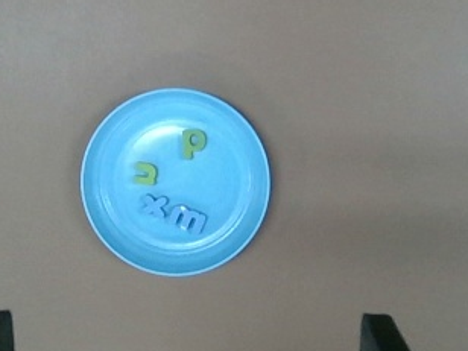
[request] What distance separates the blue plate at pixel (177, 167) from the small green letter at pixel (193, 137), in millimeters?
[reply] Approx. 38 mm.
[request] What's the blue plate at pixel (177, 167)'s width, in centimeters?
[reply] Approx. 19.9 cm.
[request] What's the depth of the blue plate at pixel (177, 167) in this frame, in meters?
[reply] Approx. 0.640 m.
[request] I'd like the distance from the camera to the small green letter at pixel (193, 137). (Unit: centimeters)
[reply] Approx. 63.6 cm.
